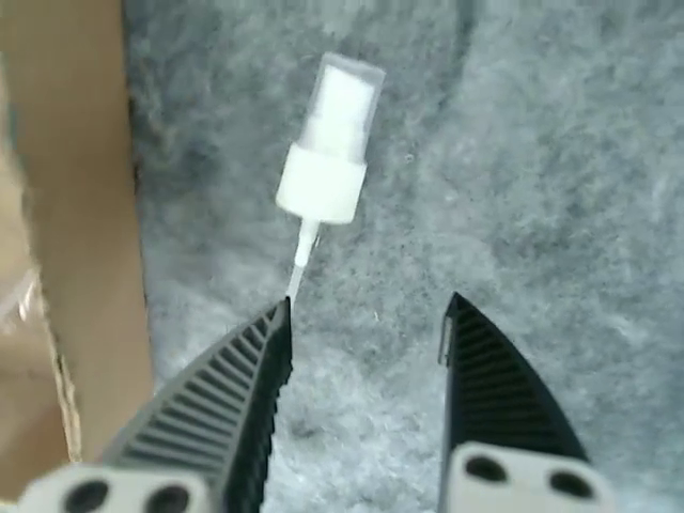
- line length the surface at (295,385) to the surface at (635,105): 14.9 centimetres
- line length the surface at (366,409) to the surface at (342,306): 4.4 centimetres
- line length the surface at (28,435) to the surface at (347,241): 13.5 centimetres
- sensor-to-surface at (539,313) distance: 16.4 centimetres
- the surface at (295,385) distance to camera: 19.0 centimetres
- measured depth of the surface at (347,241): 16.8 centimetres
- the surface at (635,105) distance from lens: 13.9 centimetres
